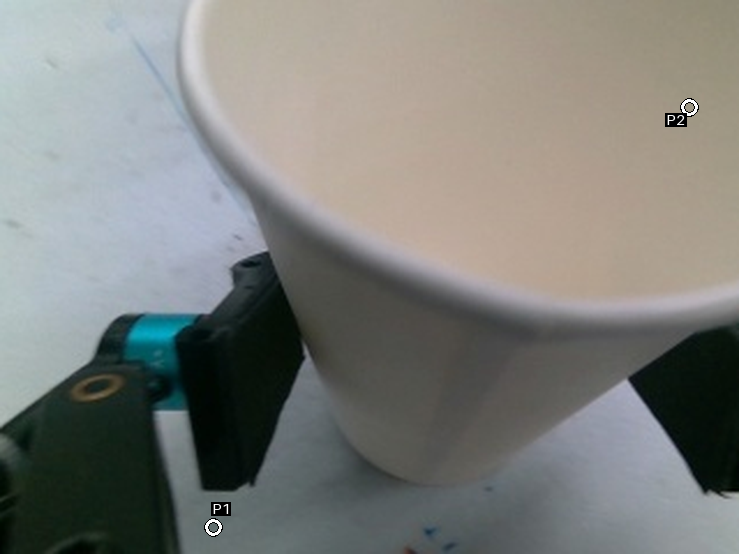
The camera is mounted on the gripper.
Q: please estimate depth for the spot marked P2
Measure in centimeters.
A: The spot marked P2 appears at a camera distance of 6.5 centimeters.
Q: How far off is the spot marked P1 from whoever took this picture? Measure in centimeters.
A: The range from the camera to the spot marked P1 is 10.8 centimeters.
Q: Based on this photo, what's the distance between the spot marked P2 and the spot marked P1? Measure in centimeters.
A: The spot marked P2 and the spot marked P1 are 11.6 centimeters apart.
